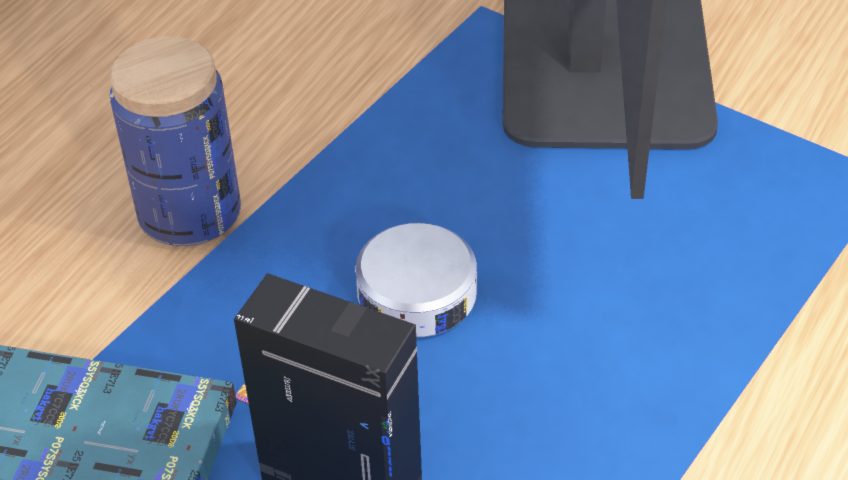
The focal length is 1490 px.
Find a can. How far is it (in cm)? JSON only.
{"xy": [418, 276], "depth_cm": 103.3}
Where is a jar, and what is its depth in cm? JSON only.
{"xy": [175, 140], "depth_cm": 102.5}
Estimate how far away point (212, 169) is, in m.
1.061
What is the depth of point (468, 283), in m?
1.031
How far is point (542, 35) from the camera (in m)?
1.254
